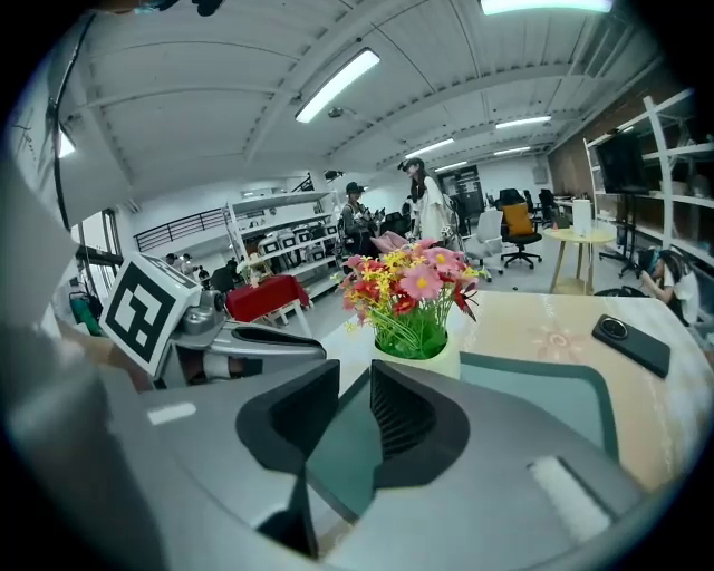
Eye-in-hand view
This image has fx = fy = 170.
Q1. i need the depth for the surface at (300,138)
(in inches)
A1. 99.4 inches

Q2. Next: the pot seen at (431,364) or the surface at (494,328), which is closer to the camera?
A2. the pot seen at (431,364)

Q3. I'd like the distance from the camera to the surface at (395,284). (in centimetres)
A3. 17.9 centimetres

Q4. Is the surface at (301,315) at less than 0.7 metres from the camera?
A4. nope

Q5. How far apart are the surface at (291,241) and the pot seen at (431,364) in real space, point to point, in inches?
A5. 117.5 inches

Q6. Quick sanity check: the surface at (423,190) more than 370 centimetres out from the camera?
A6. nope

